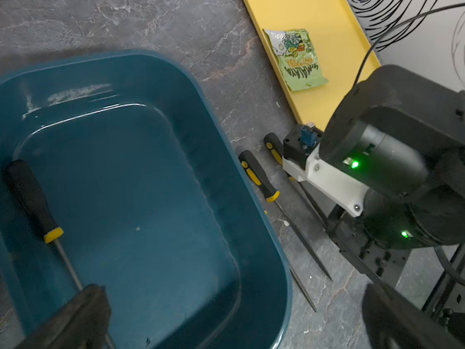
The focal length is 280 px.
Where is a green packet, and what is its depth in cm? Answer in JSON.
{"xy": [291, 44], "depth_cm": 43.1}
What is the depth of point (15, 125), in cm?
20.4
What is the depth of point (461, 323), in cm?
35.4
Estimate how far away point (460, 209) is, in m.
0.166
